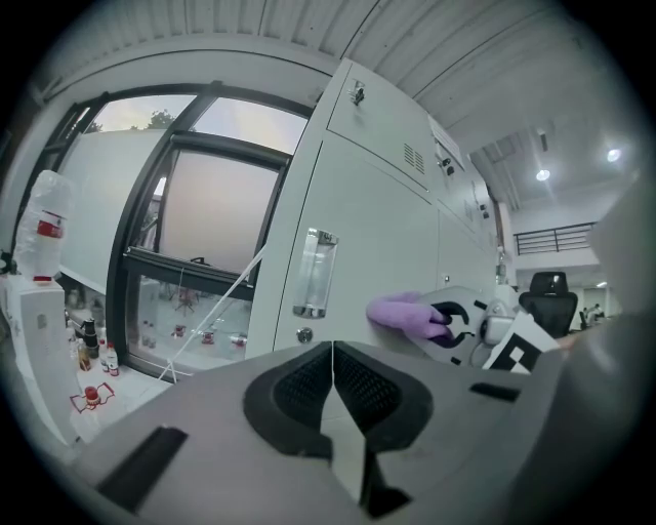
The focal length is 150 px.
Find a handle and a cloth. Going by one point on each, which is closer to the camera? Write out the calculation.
Handle: pixel (316, 272), depth ≈ 18.6 cm
Cloth: pixel (407, 314), depth ≈ 16.0 cm
Depths: 16.0 < 18.6
Closer to the camera: cloth
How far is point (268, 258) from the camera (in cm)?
16.5
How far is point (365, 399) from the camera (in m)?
0.068
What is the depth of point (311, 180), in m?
0.191
